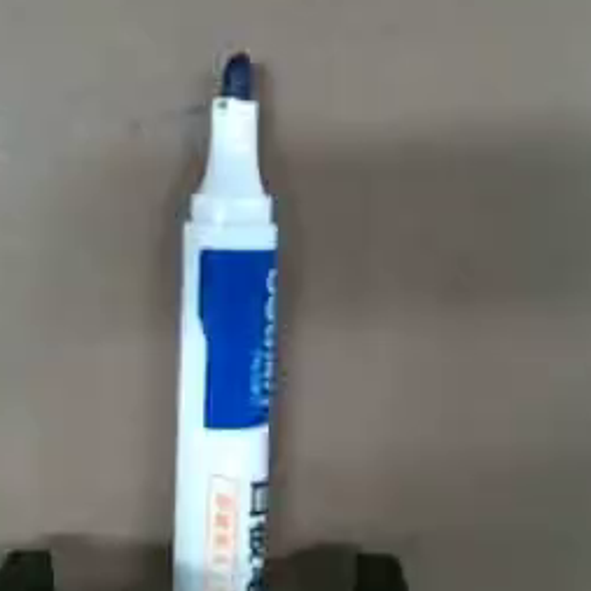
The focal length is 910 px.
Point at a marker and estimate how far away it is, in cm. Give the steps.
Pixel: (227, 367)
Edges: (179, 449), (267, 452)
Span in the image = sqrt((267 - 179)^2 + (452 - 449)^2) = 88 px
Real span ≈ 1.4 cm
Distance = focal length * real span / span in the image = 910 * 1.4 / 88 = 14.5 cm
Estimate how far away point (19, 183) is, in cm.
15.0
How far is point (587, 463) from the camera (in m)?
0.154
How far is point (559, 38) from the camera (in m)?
0.146
